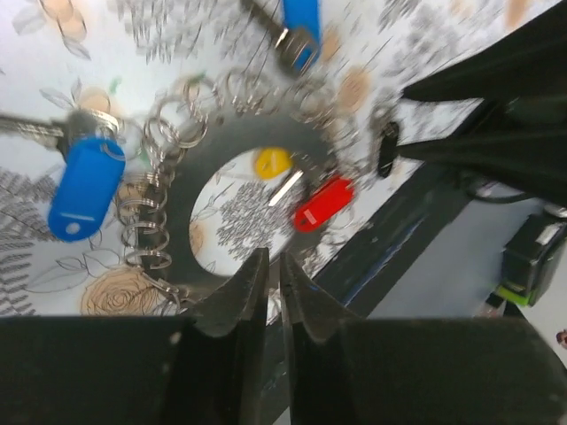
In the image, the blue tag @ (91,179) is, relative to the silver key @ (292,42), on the left.
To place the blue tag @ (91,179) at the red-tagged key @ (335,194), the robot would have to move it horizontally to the right in the image.
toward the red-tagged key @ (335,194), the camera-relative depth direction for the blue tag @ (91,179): farther
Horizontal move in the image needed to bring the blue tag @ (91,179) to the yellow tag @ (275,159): right.
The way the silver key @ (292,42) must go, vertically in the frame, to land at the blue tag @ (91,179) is down.
